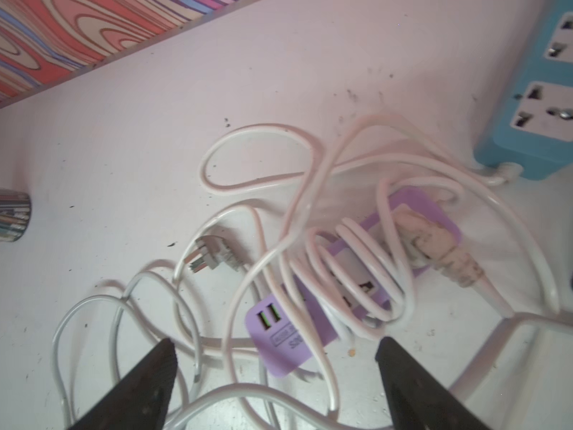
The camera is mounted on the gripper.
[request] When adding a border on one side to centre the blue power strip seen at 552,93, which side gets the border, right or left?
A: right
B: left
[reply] A: right
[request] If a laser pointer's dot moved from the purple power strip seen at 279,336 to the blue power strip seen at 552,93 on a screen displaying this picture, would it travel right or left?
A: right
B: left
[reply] A: right
